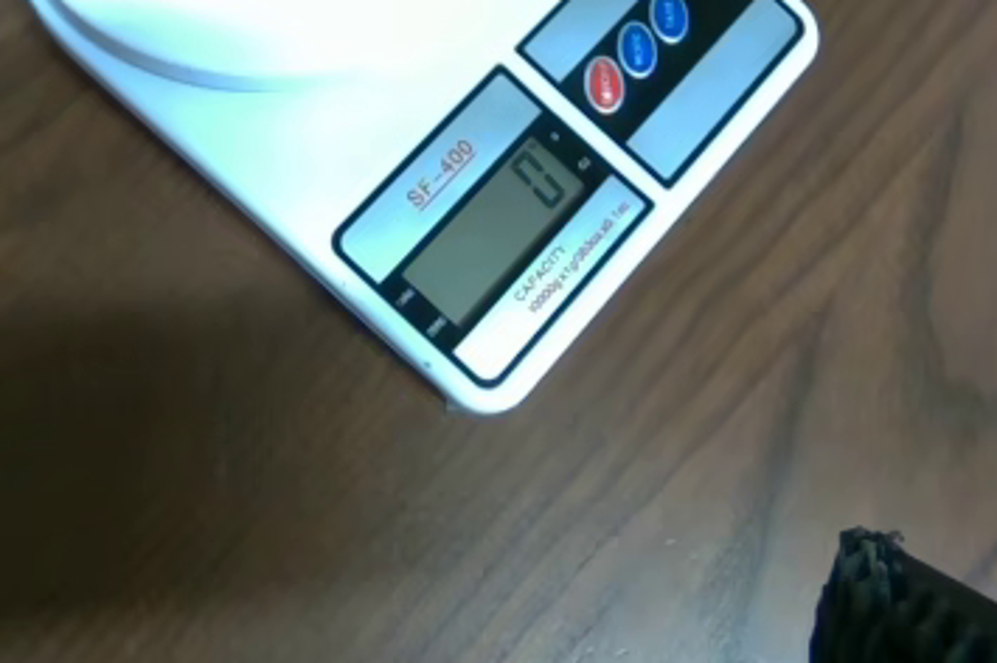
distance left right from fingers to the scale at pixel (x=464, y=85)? 0.017 m to the right
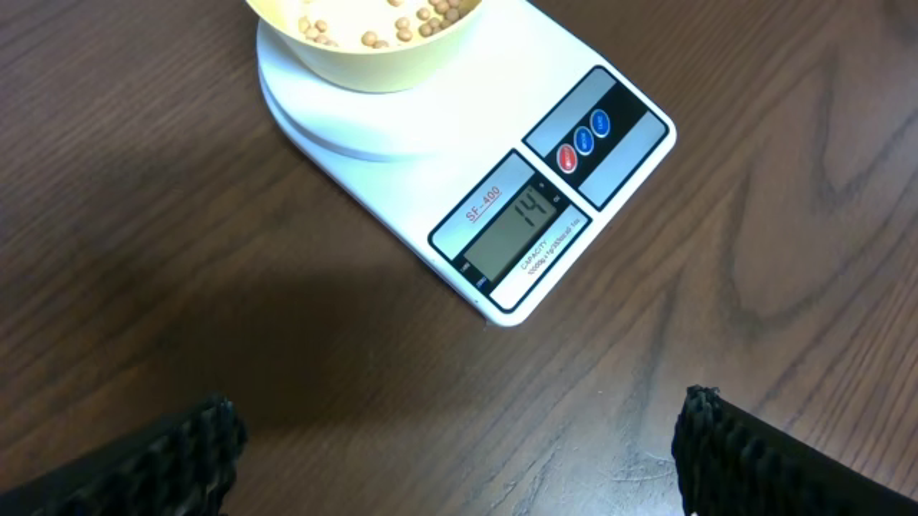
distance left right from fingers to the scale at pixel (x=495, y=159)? 0.017 m to the right
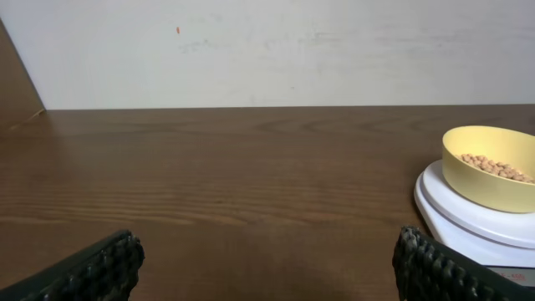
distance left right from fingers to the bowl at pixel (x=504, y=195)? 0.229 m to the right
